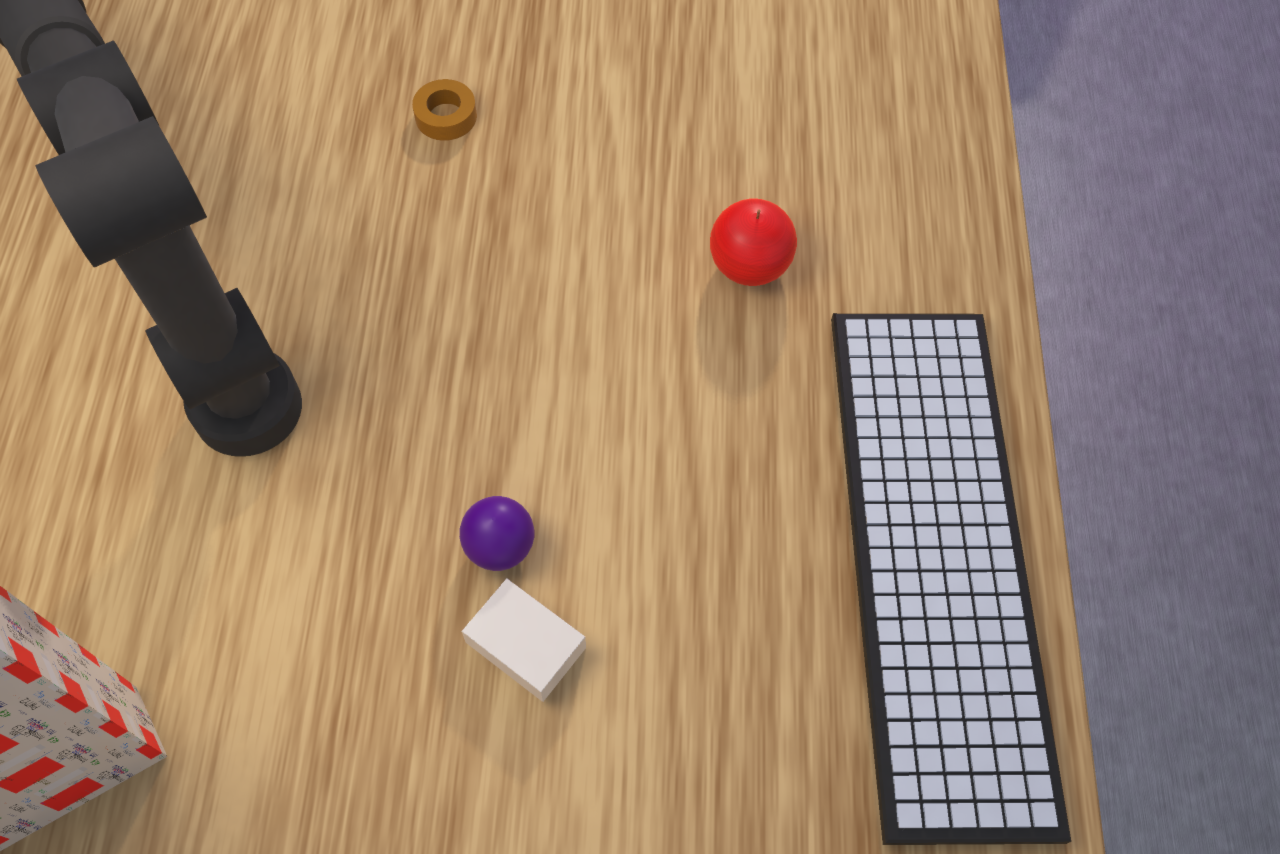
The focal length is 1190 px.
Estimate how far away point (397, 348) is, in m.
1.012
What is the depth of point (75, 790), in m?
0.810
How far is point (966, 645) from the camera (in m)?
0.886
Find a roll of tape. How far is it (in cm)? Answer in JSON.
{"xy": [441, 96], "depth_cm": 112.7}
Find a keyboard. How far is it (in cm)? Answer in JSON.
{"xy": [943, 588], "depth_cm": 90.6}
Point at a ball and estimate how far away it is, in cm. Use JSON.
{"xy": [496, 533], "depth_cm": 87.8}
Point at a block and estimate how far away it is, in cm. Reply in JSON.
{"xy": [524, 639], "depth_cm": 86.9}
